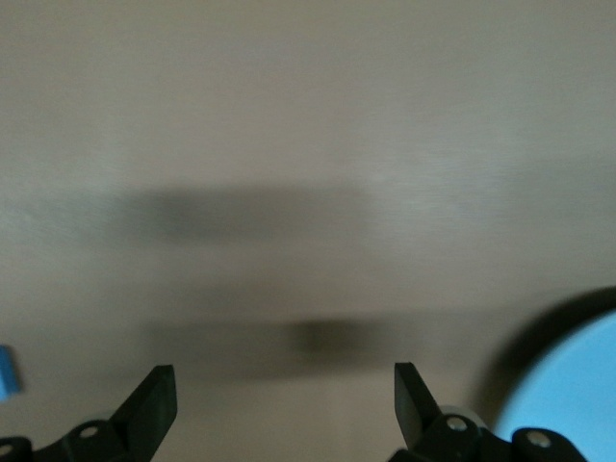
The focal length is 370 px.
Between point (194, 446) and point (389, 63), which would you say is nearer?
point (389, 63)

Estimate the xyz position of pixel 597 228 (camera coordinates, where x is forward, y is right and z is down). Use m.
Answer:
(0.199, 0.155, -0.002)

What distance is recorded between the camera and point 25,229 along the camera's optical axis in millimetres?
216

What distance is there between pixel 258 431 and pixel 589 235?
0.708 feet

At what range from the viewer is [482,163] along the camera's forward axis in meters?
0.201

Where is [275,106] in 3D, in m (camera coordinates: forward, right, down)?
(0.204, -0.019, -0.069)

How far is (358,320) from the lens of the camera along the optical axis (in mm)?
210

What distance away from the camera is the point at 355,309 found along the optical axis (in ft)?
0.687

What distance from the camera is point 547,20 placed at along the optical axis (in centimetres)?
19.4

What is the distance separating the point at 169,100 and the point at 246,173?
0.195 ft

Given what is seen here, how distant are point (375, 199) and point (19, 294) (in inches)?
8.51

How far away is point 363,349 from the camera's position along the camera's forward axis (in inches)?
8.30

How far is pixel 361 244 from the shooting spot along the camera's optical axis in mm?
207

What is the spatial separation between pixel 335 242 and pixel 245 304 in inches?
2.45

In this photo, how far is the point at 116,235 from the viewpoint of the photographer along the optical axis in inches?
8.40

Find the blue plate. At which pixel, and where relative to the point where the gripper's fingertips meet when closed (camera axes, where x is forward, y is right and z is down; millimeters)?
(568, 384), offset (35, 150, 22)
